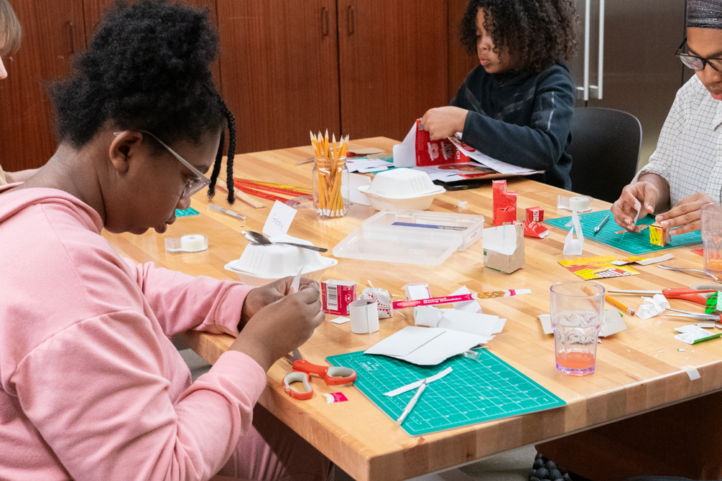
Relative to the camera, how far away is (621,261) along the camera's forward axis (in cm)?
176

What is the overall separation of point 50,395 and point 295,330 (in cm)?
39

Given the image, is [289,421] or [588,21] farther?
[588,21]

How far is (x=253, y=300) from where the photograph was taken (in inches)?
59.9

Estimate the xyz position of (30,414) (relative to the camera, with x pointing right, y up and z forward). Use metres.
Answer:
(-0.35, -0.19, 1.04)

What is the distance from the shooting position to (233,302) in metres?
1.53

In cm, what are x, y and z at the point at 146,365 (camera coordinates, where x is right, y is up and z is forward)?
(-24, -14, 110)

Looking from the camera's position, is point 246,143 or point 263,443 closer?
point 263,443

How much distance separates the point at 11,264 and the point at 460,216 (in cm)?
115

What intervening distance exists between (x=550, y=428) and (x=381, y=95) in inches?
137

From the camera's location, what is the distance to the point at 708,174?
7.01ft

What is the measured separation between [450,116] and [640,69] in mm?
2371

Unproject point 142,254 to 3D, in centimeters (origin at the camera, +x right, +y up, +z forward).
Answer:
(-44, -3, 195)

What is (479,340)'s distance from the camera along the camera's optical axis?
4.56 ft

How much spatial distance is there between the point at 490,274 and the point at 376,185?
0.57 meters

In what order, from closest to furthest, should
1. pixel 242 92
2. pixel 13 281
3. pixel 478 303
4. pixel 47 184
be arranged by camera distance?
pixel 13 281 < pixel 47 184 < pixel 478 303 < pixel 242 92

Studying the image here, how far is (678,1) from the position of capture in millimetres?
4602

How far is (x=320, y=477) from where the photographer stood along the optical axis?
5.71 ft

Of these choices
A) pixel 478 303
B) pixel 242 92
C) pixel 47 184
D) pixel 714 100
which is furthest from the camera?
pixel 242 92

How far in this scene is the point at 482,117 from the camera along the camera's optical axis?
2.59m

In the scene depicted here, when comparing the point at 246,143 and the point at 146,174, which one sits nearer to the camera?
the point at 146,174

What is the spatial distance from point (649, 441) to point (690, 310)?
36cm

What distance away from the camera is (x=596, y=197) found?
2945 millimetres
